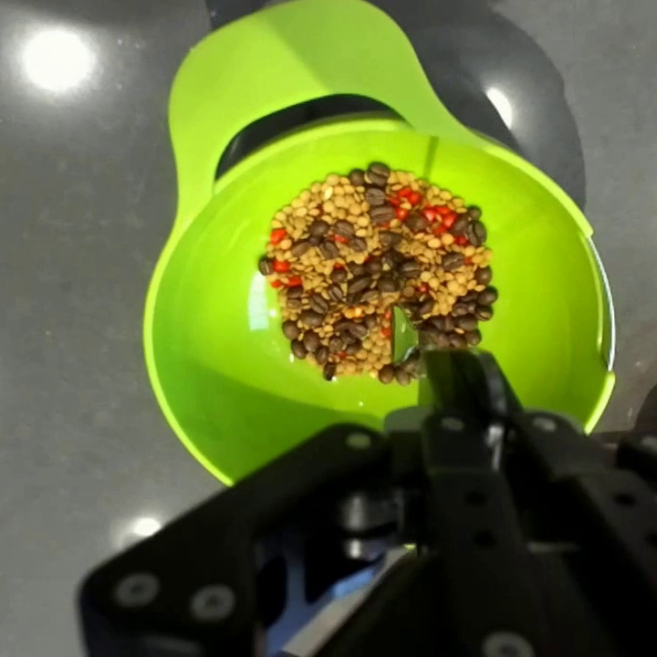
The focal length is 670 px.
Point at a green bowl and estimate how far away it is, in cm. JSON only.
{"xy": [250, 400], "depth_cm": 33.7}
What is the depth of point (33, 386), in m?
0.390
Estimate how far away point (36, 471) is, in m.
0.424
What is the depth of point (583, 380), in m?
0.279
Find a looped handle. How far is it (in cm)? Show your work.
Location: (315, 48)
Endpoints: (170, 135), (417, 60)
Apparent span = √((417 - 170)² + (135 - 60)²) = 258 px
Real span ≈ 8.6 cm
Distance from the camera = focal length × real span / apparent span = 670 × 8.6 / 258 = 22.3 cm
